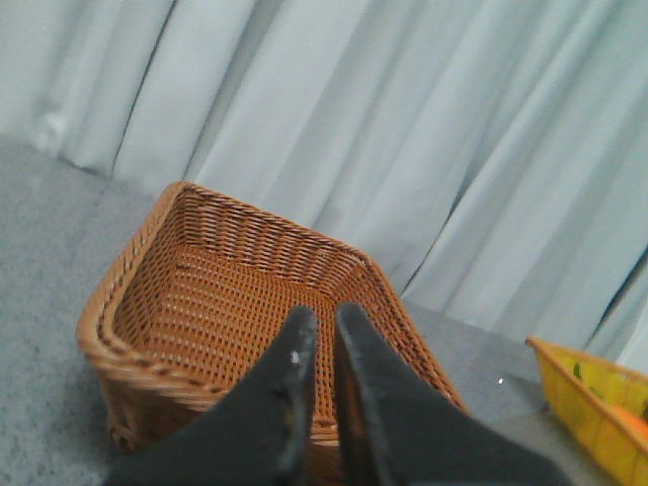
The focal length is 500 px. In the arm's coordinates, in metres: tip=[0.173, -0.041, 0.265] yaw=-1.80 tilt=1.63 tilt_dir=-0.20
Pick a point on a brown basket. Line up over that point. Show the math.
Brown basket: pixel (196, 296)
Spot straight below the gripper: (322, 364)
Offset right in the picture: about -0.040 m
Offset up in the picture: about 0.296 m
Picture right, in the arm's axes = (cos(yaw), sin(yaw)) = (cos(-1.80), sin(-1.80)) = (-0.227, -0.974)
Picture up, in the arm's axes = (-sin(yaw), cos(yaw)) = (0.974, -0.227)
Move = offset right * picture right + offset up * picture up = -0.040 * (-0.227, -0.974) + 0.296 * (0.974, -0.227) = (0.297, -0.028) m
Goal = tip + move = (0.173, -0.041) + (0.297, -0.028) = (0.470, -0.069) m
Distance to move = sqrt(0.297^2 + (-0.028)^2) = 0.298 m
Lined up before the move (within 0.02 m)? 0.298 >= 0.02, so no
